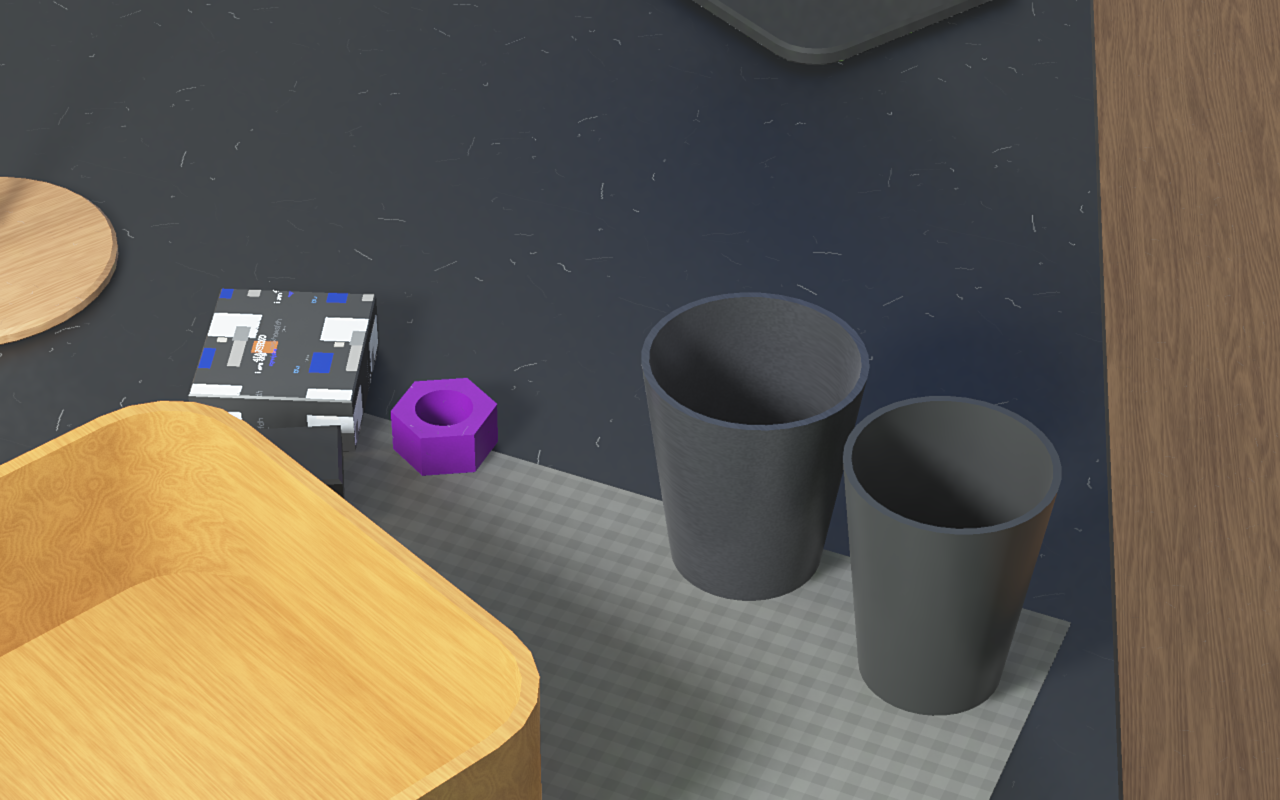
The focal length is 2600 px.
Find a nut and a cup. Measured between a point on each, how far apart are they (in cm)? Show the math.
Nut: pixel (444, 426), depth: about 107.7 cm
Cup: pixel (940, 577), depth: about 92.2 cm
Gap in the image plane: about 19.4 cm
Depth gap = 107.7 - 92.2 = 15.5 cm
Total distance = sqrt(gap in the image plane^2 + depth gap^2) = sqrt(19.4^2 + 15.5^2) = 24.8 cm
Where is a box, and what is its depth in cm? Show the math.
Location: (290, 359)
Opposite edges: (206, 339), (371, 375)
Size in pixels = sqrt((371 - 206)^2 + (375 - 339)^2) = 169 px
Real size: about 7.2 cm
Distance = focal length * real size / size in pixels = 2600 * 7.2 / 169 = 110.8 cm
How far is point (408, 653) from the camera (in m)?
0.94
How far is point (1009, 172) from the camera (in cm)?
127.2
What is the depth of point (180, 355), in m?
1.15
